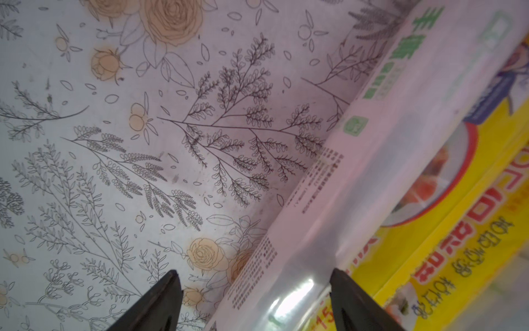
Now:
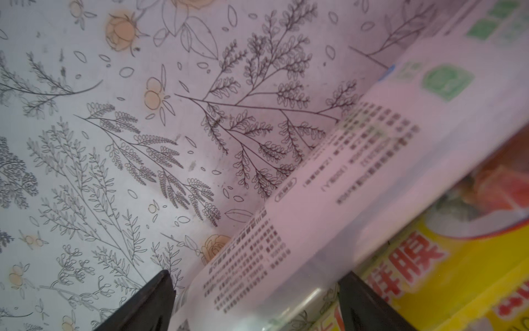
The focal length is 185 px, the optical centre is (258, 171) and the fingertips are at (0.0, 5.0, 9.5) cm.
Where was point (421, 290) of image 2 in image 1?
[362, 268]
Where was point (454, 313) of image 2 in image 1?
[385, 283]
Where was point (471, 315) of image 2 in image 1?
[397, 283]
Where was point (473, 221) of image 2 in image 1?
[394, 212]
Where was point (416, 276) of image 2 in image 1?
[359, 259]
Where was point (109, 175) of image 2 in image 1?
[96, 191]
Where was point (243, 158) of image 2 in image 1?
[220, 170]
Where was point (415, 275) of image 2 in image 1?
[359, 258]
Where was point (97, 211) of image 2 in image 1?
[85, 225]
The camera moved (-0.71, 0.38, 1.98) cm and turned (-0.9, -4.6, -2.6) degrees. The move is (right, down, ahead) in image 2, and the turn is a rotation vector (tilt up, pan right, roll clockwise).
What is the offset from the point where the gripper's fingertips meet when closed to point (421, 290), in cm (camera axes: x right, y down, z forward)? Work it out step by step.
Same point in image 1: (362, 268)
Lens distortion: small
With the camera's turn undone = (362, 268) rotated by (0.9, 4.6, 2.6) degrees = (377, 274)
Disparity in x = 377 - 421 = -44 px
Pixels from centre = 377 - 258 = 119 px
Depth = (focal length × move right - pixels from centre × move ahead) / disparity = (185 × (-0.71) - 119 × 1.98) / (-44) = (-131.35 - 235.62) / (-44) = -366.97 / (-44) = 8.3 cm
Right of the camera ≈ 7.4 cm
Down from the camera ≈ 5.0 cm
From the fingertips = (right, down, depth) - fingertips = (7.4, 5.0, 8.3) - (0.0, 5.0, 9.5) = (7.4, 0.0, -1.2) cm
Would the fingertips close on that exact spot? no
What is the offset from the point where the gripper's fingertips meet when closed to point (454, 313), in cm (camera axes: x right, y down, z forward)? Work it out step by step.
Same point in image 1: (385, 283)
Lens distortion: small
With the camera's turn undone = (385, 283) rotated by (0.9, 4.6, 2.6) degrees = (401, 292)
Disparity in x = 401 - 454 = -53 px
Pixels from centre = 401 - 258 = 143 px
Depth = (focal length × move right - pixels from centre × move ahead) / disparity = (185 × (-0.71) - 143 × 1.98) / (-53) = (-131.35 - 283.14) / (-53) = -414.49 / (-53) = 7.8 cm
Right of the camera ≈ 8.3 cm
Down from the camera ≈ 5.6 cm
From the fingertips = (right, down, depth) - fingertips = (8.3, 5.6, 7.8) - (0.0, 5.0, 9.5) = (8.3, 0.6, -1.7) cm
Would the fingertips close on that exact spot? no
